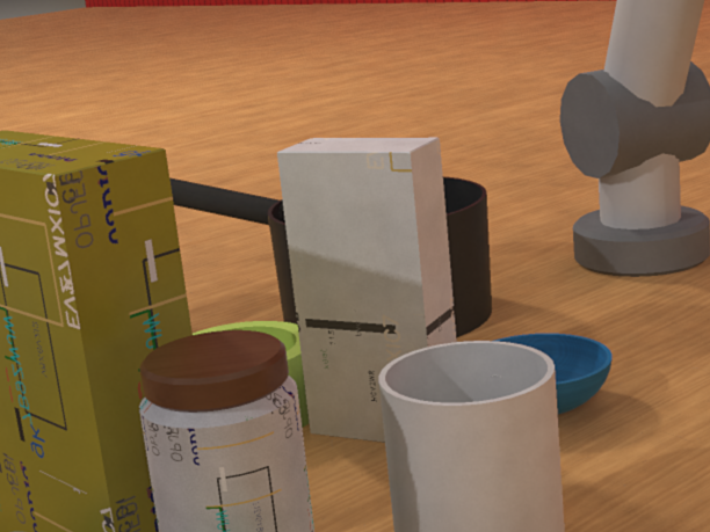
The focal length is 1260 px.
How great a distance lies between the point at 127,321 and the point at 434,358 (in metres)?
0.15

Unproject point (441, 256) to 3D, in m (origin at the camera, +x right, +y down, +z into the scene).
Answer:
(0.051, -0.005, 0.744)

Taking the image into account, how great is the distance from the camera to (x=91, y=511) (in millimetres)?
612

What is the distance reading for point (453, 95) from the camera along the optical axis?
81.47 inches

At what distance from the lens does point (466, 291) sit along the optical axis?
3.067ft

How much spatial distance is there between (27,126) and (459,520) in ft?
5.92

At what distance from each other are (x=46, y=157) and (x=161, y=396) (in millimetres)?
147

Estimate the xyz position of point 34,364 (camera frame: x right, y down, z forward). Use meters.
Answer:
(-0.156, 0.048, 0.615)

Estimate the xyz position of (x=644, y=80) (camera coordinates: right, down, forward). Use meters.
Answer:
(0.229, -0.147, 0.994)

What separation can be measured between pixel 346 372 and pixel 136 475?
0.19 metres

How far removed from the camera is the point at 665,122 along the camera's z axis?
1010 millimetres

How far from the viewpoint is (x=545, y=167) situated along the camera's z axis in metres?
1.47

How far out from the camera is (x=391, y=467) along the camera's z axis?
0.58 metres

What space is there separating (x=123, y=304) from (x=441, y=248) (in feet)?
0.74

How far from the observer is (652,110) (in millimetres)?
1006

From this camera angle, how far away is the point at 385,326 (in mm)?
742

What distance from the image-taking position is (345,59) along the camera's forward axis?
2.71 metres
